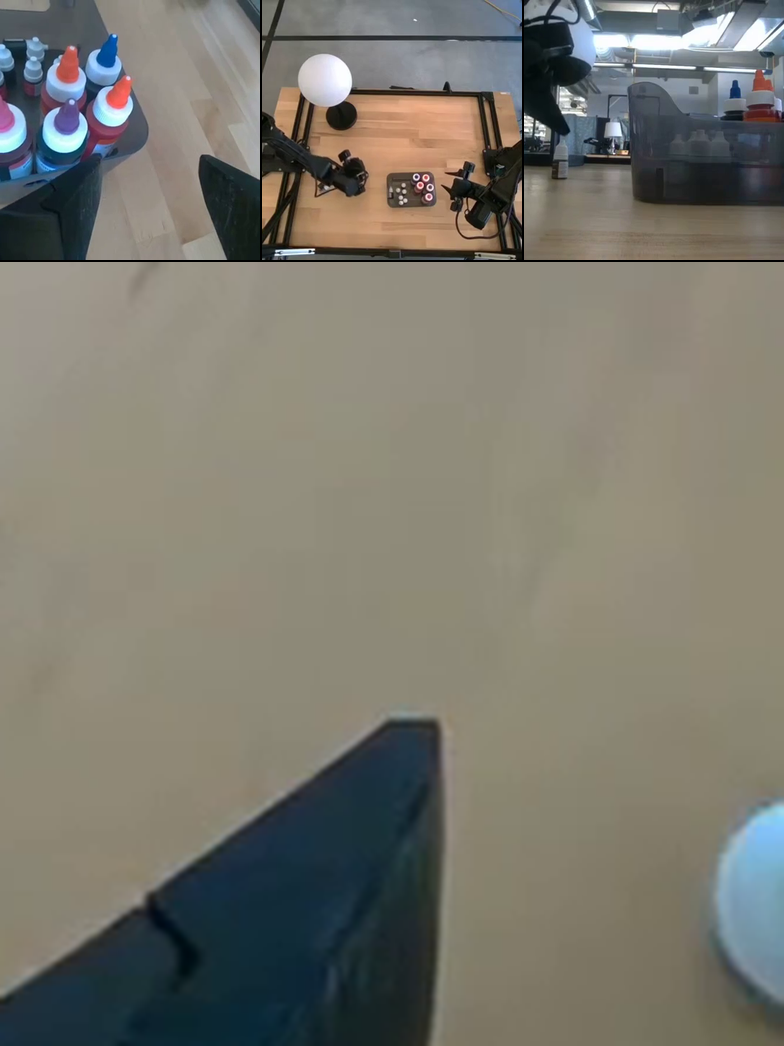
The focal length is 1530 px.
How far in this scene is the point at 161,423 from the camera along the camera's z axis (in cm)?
19.3

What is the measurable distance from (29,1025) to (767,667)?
0.120 meters

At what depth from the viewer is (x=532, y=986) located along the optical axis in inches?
6.40

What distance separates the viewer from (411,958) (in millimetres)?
93

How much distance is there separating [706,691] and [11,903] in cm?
8.1

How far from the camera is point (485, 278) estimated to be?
193 millimetres

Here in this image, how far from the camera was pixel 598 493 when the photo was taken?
0.592 feet

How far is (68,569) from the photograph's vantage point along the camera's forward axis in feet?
0.614

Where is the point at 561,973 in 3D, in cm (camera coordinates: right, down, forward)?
(1.8, 3.3, 16.2)

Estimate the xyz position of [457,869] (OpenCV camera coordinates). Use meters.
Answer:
(0.007, 0.023, 0.168)

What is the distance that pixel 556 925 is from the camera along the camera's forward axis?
6.46 inches

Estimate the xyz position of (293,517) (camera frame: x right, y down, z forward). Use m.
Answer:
(-0.012, -0.017, 0.185)

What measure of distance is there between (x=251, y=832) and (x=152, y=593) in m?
0.103

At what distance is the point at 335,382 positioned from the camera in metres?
0.191

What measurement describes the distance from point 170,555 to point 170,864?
38 millimetres

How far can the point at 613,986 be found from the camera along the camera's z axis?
6.35 inches

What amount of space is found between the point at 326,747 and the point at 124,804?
0.077 ft
